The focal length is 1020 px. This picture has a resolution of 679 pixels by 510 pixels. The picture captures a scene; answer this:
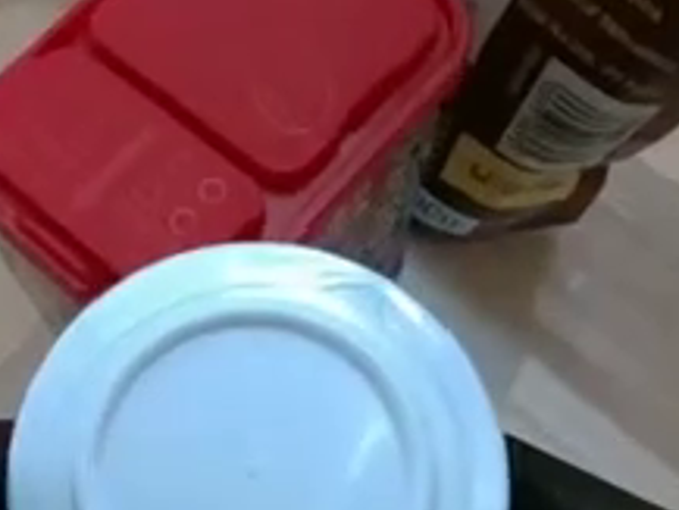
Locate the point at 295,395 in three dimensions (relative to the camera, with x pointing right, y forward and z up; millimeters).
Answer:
(-4, 89, -12)

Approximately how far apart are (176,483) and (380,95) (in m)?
0.068

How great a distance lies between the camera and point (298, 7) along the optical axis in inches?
5.49

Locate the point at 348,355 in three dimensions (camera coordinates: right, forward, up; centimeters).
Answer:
(0.0, 9.0, -0.9)

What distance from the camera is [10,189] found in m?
0.128

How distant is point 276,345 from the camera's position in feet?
0.298

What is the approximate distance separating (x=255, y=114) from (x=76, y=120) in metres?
0.023

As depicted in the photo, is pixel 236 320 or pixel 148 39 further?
pixel 148 39

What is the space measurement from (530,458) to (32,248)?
66 mm

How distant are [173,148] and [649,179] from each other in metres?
0.132

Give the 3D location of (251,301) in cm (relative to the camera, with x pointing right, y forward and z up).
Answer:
(-0.8, 9.1, -0.4)

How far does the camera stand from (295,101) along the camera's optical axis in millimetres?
134

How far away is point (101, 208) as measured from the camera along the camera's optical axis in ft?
0.416

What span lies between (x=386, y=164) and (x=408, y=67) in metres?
0.013

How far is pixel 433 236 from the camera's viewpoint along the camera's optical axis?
0.733ft

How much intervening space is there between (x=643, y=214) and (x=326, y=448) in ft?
0.510

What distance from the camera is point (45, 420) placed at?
3.45 inches

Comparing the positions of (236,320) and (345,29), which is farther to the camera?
(345,29)

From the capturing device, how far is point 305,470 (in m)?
0.087

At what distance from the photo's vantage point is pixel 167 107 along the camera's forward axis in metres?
0.133
